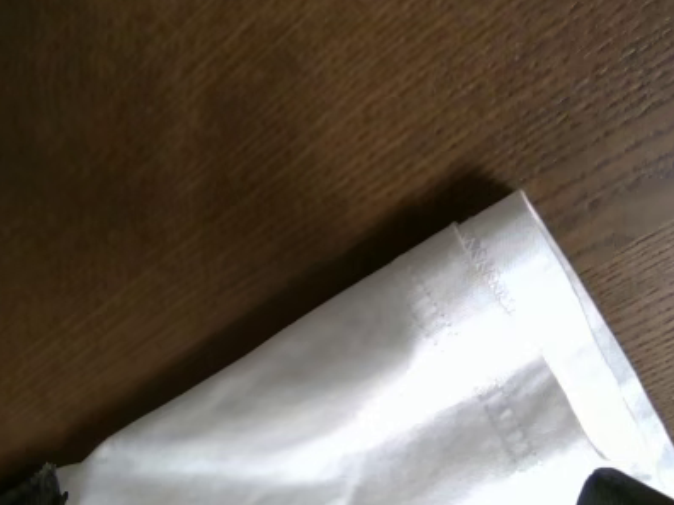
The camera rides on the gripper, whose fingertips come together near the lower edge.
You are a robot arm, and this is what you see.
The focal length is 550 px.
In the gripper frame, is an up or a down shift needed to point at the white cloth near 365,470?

Down.

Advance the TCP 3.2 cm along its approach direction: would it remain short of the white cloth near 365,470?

Yes.

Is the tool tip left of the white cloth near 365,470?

Yes.

